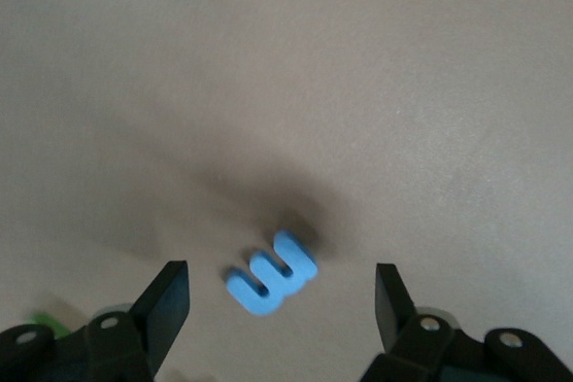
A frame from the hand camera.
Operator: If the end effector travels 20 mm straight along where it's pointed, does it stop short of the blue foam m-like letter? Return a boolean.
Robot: false
